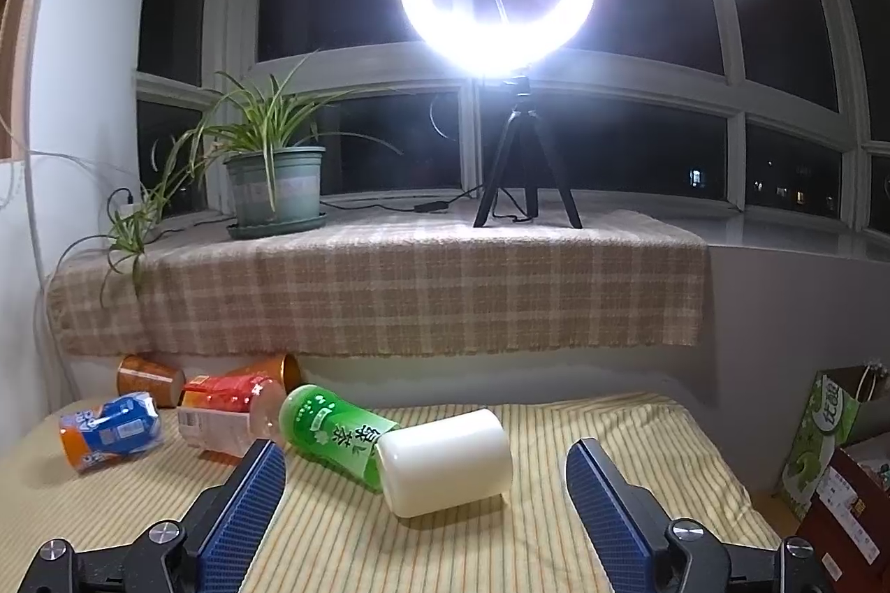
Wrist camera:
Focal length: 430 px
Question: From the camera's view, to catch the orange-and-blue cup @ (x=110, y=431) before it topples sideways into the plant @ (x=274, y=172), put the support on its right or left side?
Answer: right

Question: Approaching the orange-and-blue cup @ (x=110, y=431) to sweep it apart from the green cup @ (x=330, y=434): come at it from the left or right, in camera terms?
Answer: right

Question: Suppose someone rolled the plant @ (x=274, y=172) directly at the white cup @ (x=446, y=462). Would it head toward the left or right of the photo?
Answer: right

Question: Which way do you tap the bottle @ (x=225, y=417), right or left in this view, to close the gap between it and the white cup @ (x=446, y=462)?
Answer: right

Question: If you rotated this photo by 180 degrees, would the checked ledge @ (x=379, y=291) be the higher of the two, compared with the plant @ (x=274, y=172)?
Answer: yes

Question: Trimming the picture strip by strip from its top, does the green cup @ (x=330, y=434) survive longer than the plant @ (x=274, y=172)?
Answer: yes

